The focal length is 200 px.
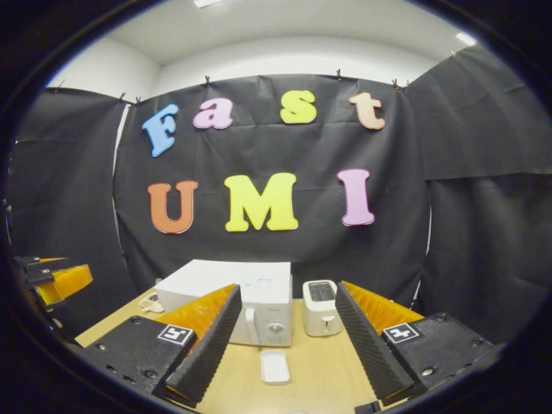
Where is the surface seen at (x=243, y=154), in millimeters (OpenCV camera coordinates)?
(-170, -311, 962)

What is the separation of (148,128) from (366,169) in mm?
1338

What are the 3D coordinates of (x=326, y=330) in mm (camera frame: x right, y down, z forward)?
(161, 455, 483)

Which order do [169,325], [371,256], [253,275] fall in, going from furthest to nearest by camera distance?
[371,256]
[253,275]
[169,325]

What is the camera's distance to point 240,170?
96.3cm

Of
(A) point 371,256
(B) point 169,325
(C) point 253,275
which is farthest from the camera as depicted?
(A) point 371,256

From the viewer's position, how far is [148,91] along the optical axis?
2.895 ft

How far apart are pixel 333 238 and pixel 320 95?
0.945 metres

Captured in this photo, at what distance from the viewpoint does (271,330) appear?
1.415 ft

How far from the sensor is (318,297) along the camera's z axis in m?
0.561

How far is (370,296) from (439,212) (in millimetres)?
1012

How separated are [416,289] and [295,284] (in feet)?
2.530

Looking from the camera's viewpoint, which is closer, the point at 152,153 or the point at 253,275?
the point at 253,275

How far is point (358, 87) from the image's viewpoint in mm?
929

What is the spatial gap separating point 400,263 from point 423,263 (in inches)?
7.38

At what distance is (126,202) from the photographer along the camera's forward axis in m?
0.945

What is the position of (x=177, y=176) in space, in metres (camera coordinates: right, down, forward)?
(-0.545, -0.195, 0.949)

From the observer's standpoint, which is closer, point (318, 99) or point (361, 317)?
point (361, 317)

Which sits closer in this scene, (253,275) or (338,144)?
(253,275)

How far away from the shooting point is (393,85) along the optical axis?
2.955ft

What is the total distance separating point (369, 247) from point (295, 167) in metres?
0.609

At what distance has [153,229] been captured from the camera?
956 millimetres

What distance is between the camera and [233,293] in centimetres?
12.7
